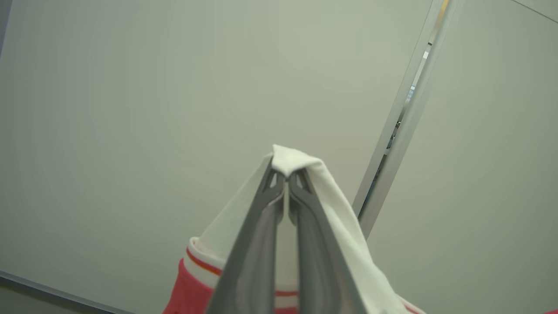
[request] How far off is the point at column 335, row 109 from whoever took this picture? In centimeters, please. Answer in a sentence.
[reply] Along the camera's viewing axis, the point at column 335, row 109 is 55.4cm out.
[request] closer one? the point at column 439, row 141 / the point at column 189, row 18
Answer in a sentence.
[reply] Looking at the point at column 439, row 141 and the point at column 189, row 18, the camera sits closer to the point at column 189, row 18.
[request] Let me know the depth of the point at column 491, row 12. In centimeters, please. Answer in a sentence.
[reply] The point at column 491, row 12 is at a depth of 53.9cm.
[request] Can you tell how far the point at column 424, row 114 is from the camera? In centimeters, please. Answer in a sentence.
[reply] The depth at the point at column 424, row 114 is 57.0cm.
[request] Let me check the distance from the point at column 424, row 114 to the point at column 189, row 18. In centimeters, please. Answer in a sentence.
[reply] The Euclidean distance from the point at column 424, row 114 to the point at column 189, row 18 measures 65.2cm.
